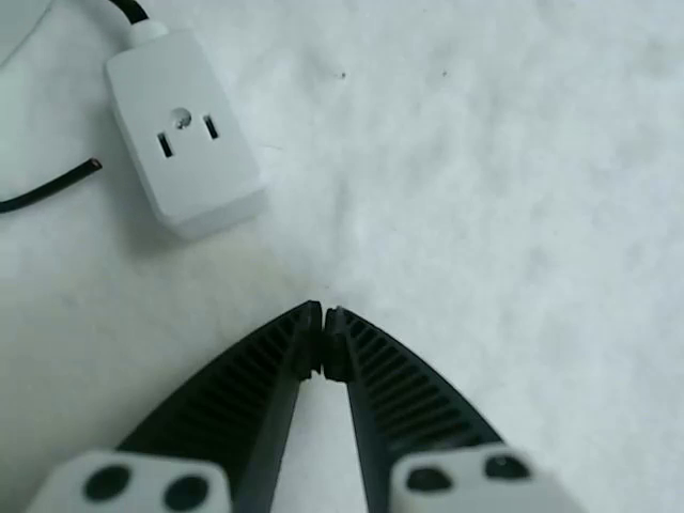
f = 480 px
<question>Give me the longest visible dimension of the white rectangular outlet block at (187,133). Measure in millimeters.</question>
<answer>53 mm</answer>
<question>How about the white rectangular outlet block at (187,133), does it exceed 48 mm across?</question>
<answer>No</answer>
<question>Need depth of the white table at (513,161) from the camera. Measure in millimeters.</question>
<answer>147 mm</answer>
